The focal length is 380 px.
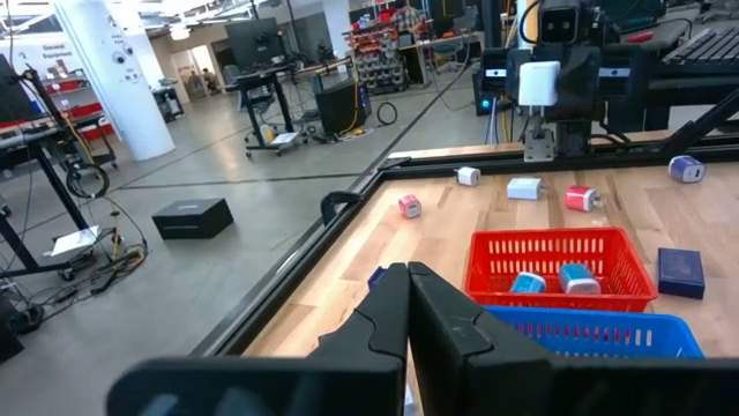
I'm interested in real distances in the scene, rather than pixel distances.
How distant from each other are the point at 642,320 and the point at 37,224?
481.6 centimetres

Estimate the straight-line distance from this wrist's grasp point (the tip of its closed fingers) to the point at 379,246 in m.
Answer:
0.457

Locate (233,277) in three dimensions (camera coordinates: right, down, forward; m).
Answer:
(-0.813, 0.388, 2.180)

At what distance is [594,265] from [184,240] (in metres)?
2.893

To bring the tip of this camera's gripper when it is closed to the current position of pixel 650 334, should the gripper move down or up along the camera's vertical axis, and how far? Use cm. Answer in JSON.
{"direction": "down", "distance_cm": 7.5}

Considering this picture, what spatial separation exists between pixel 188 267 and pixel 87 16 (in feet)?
12.609

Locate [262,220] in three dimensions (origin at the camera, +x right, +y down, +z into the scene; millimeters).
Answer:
(-832, 65, 2822)

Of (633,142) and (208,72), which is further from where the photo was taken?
(208,72)

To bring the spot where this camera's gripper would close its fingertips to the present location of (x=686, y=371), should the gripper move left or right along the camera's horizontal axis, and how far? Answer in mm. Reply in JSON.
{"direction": "right", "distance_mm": 20}

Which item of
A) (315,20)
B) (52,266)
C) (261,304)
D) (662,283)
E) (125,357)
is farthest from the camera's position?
(315,20)

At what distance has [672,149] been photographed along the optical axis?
600 millimetres

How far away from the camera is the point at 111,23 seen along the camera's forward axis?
14.580 feet

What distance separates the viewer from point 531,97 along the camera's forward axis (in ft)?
1.383

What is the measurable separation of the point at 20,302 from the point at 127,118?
10.201ft

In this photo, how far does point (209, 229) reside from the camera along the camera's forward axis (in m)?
2.730

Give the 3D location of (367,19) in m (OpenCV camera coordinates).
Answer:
(-0.067, -2.494, 4.825)

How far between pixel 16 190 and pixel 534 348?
595.3 centimetres

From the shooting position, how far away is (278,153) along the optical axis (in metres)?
4.361

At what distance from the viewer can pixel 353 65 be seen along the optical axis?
4.872 metres

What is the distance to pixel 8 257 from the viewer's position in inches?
114.03

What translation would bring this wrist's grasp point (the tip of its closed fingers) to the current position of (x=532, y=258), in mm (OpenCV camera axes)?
(171, 34, 313)

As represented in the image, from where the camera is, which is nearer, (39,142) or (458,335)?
(458,335)

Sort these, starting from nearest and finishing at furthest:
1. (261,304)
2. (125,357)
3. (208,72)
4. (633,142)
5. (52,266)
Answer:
(261,304)
(633,142)
(125,357)
(52,266)
(208,72)

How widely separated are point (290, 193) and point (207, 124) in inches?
129.70

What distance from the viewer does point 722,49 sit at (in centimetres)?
80.1

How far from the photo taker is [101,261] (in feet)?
9.096

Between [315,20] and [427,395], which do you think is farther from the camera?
[315,20]
